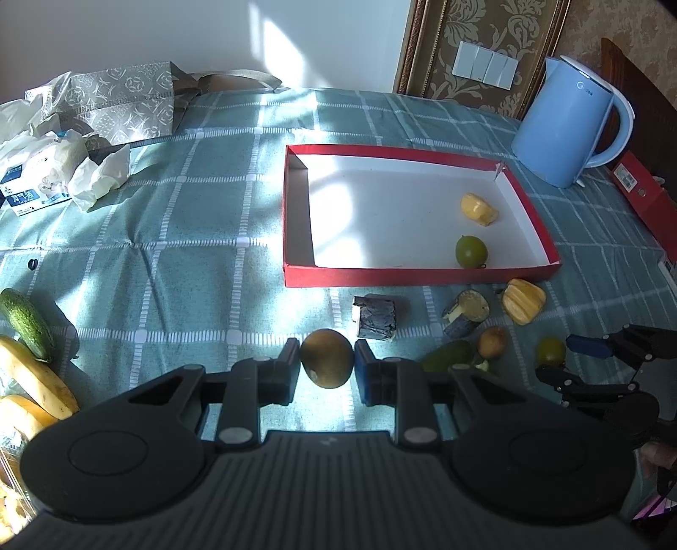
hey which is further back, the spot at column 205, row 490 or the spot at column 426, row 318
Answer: spot at column 426, row 318
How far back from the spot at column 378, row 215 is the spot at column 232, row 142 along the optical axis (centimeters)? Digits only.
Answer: 6.2
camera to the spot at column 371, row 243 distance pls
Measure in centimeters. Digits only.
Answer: 32.2
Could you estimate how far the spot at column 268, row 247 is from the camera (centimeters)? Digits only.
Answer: 30.9
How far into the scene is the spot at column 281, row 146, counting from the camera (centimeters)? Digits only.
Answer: 41.0
